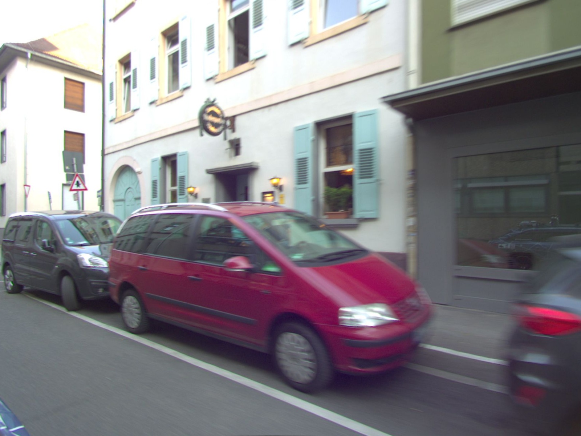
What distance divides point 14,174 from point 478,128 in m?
25.4

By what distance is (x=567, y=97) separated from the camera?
5014 millimetres

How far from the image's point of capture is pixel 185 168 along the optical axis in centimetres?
1025

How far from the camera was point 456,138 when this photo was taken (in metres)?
5.83

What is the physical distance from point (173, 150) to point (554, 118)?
910cm

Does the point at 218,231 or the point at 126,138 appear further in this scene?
the point at 126,138

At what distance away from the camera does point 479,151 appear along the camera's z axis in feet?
18.5

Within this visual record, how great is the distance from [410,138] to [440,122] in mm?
527

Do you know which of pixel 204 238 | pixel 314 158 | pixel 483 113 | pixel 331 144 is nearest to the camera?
pixel 204 238

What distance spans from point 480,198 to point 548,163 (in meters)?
5.47

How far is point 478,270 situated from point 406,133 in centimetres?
247

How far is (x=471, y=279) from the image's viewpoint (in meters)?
5.65

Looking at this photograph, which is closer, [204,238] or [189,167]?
[204,238]

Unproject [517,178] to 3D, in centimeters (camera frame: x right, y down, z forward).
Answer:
(597, -102, 985)

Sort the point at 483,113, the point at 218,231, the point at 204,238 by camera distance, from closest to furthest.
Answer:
1. the point at 204,238
2. the point at 218,231
3. the point at 483,113

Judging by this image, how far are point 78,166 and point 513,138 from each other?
25.7m

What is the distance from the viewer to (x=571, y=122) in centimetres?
495

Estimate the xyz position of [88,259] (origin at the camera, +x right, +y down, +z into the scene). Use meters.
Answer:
(-3.52, 0.71, 6.16)

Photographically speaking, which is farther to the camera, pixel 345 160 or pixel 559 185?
pixel 559 185

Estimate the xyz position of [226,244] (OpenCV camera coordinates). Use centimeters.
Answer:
(-82, 33, 460)

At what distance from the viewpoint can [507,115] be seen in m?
5.43

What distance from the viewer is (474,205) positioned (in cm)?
569

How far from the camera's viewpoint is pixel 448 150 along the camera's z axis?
5905 millimetres
